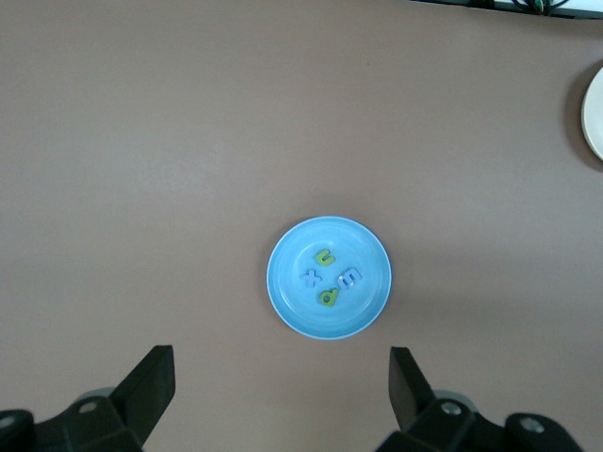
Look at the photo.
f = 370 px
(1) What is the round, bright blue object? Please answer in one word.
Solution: Plate
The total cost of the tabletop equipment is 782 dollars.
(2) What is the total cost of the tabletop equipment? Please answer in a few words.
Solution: 782 dollars
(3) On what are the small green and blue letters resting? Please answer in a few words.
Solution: On a blue plate
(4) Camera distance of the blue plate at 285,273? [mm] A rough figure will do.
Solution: Looking through the camera, the blue plate at 285,273 is about 601 mm away.
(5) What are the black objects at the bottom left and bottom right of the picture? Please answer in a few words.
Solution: The gripper's fingers
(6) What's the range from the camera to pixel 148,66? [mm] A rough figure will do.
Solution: Along the camera's viewing axis, pixel 148,66 is 585 mm out.
